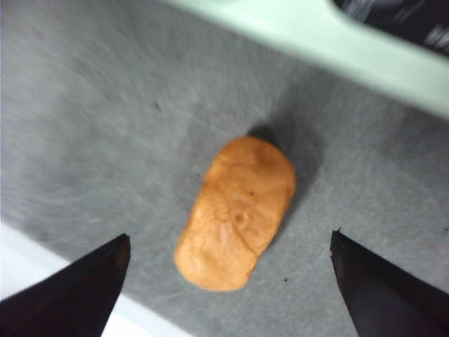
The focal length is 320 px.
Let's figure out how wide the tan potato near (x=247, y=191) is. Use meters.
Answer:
Around 0.046 meters, I'd say.
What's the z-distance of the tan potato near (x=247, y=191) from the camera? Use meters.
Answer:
Its depth is about 0.165 meters.
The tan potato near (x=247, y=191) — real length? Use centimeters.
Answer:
I'd say 9.0 centimeters.
